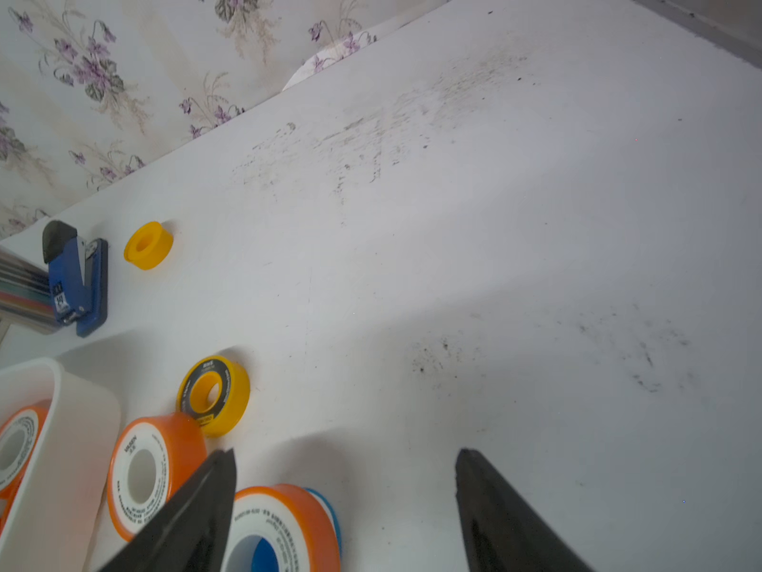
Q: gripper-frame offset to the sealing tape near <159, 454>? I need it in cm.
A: left: 11.9, down: 10.0 and forward: 7.9
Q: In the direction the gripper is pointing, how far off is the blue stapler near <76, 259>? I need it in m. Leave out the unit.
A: 0.300
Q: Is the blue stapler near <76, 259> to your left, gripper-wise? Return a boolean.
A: true
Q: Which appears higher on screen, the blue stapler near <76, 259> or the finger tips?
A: the blue stapler near <76, 259>
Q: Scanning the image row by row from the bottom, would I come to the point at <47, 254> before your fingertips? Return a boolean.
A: false
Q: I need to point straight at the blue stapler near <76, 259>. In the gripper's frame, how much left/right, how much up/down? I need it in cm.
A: left: 32.6 and down: 6.2
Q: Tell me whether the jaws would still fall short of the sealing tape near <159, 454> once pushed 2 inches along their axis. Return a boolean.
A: true
